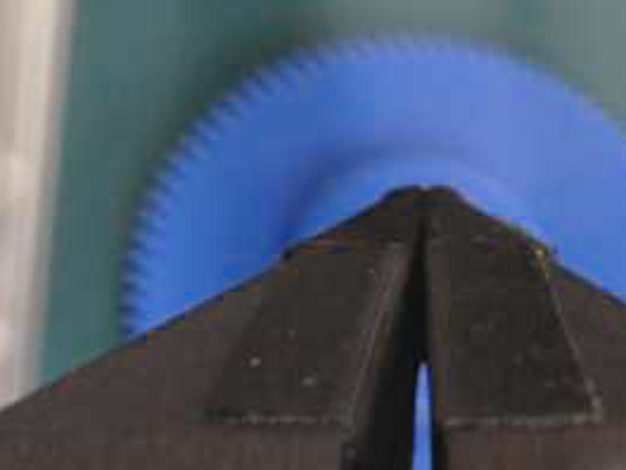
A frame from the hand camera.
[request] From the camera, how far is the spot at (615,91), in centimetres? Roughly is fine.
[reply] about 36cm
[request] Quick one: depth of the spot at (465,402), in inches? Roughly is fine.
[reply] about 4in
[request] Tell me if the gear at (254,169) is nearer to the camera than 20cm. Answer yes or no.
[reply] no
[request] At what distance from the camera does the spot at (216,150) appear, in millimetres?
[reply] about 345mm
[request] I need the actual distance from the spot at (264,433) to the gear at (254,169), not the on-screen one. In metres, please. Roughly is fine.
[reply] about 0.25m
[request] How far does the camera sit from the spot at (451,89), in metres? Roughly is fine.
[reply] about 0.35m
